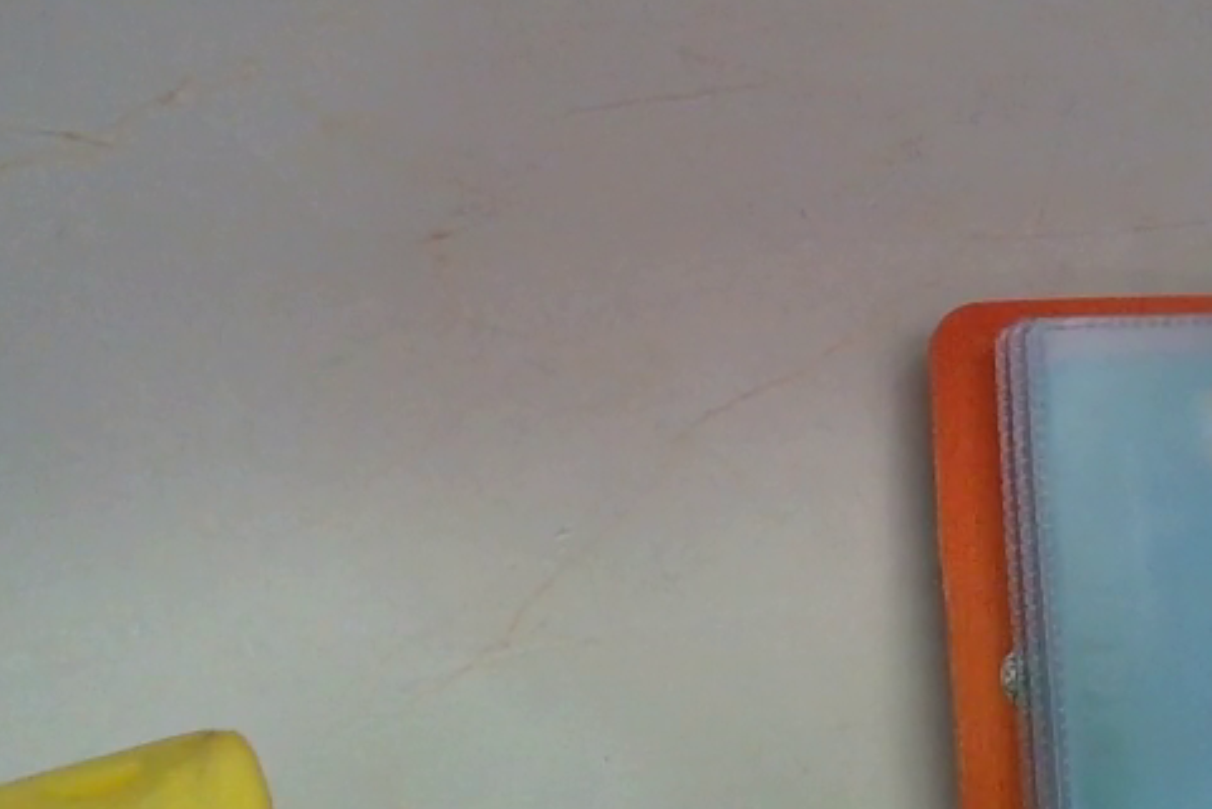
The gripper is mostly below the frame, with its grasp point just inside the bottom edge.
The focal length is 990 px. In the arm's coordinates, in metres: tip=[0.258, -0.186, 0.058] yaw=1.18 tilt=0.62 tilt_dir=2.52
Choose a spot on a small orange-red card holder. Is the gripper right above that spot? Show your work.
Small orange-red card holder: at (1195, 641)
Spot straight below the gripper: (708, 715)
Gap right in the picture ≈ 0.064 m
Gap up in the picture ≈ 0.009 m
Picture right, in the arm's axes = (cos(yaw), sin(yaw)) = (cos(1.18), sin(1.18)) = (0.381, 0.925)
Picture up, in the arm's axes = (-sin(yaw), cos(yaw)) = (-0.925, 0.381)
Move = gap right × picture right + gap up × picture up = 0.064 × (0.381, 0.925) + 0.009 × (-0.925, 0.381) = (0.016, 0.063) m
New position = tip + move = (0.258, -0.186) + (0.016, 0.063) = (0.274, -0.123) m
Distance to move = √(0.016² + 0.063²) = 0.065 m
Lined up (within 0.02 m)? 0.065 ≥ 0.02, so no
